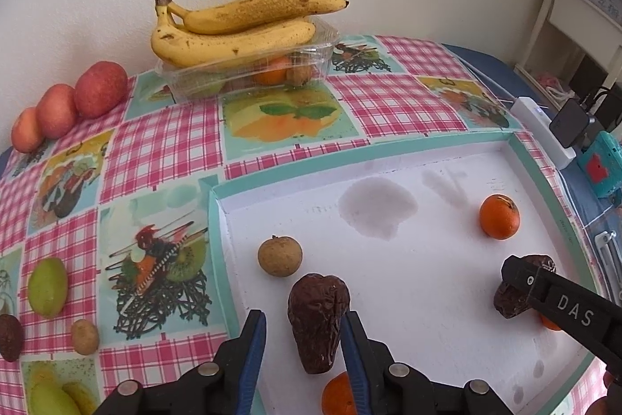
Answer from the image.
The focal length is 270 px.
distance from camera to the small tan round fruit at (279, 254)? Roughly 0.154 meters.
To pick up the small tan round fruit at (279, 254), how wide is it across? Roughly 0.026 meters.
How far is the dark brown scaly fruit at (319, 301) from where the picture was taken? Roughly 0.136 meters.
